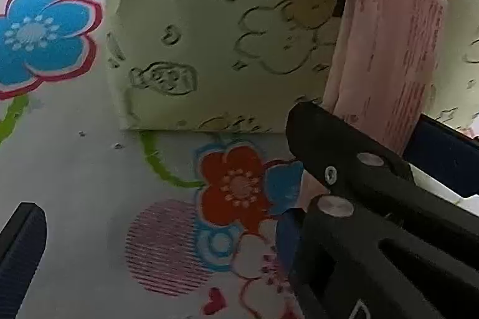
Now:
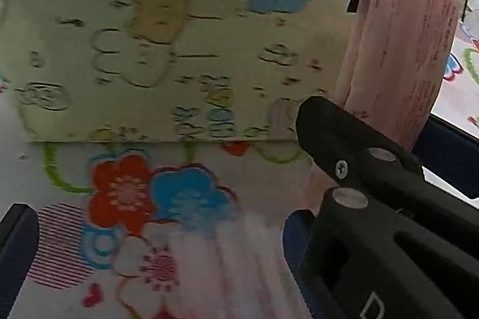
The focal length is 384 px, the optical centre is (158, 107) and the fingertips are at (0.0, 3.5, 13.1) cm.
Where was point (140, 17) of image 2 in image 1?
out of view
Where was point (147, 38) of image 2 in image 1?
[297, 21]
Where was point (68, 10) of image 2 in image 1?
out of view
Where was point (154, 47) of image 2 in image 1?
[301, 31]
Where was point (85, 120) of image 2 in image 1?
[204, 107]
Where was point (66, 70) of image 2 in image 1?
[202, 49]
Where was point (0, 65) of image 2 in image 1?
[119, 39]
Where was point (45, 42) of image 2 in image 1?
[186, 15]
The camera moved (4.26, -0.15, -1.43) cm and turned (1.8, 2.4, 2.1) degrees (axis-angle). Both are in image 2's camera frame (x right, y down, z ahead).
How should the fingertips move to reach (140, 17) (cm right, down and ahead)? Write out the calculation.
In image 1: out of view, so can't triangulate
Depth ≈ 12.7 cm
Right of the camera = (x − centre x) × depth ÷ focal length = (140 − 158) × 12.7 ÷ 384 = -0.6 cm
Down from the camera = (y − centre y) × depth ÷ focal length = (17 − 107) × 12.7 ÷ 384 = -3.0 cm
Offset = (right, down, depth) − fingertips = (-0.6, -3.0, 12.7) − (0.0, 3.5, 13.1) = (-0.6, -6.5, -0.4) cm
Would the fingertips close on that exact spot? no
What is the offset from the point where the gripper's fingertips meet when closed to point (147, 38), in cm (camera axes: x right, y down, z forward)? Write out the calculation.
In image 1: (297, 21)
Lens distortion: large, but it mostly cancels out here
With the camera's turn undone = (297, 21) rotated by (-1.8, -2.4, -2.1) degrees = (275, 30)
Shift in x = 275 − 147 = 128 px
Pixels from centre = 275 − 158 = 117 px
Depth = (focal length × move right − pixels from centre × move ahead) ÷ shift = (384 × 4.26 − 117 × (-1.43)) ÷ 128 = (1635.84 − (-167.31)) ÷ 128 = 1803.15 ÷ 128 = 14.1 cm
Right of the camera = (x − centre x) × depth ÷ focal length = (147 − 158) × 14.1 ÷ 384 = -0.4 cm
Down from the camera = (y − centre y) × depth ÷ focal length = (38 − 107) × 14.1 ÷ 384 = -2.5 cm
Offset = (right, down, depth) − fingertips = (-0.4, -2.5, 14.1) − (0.0, 3.5, 13.1) = (-0.4, -6.0, 1.0) cm
Would the fingertips close on that exact spot? no
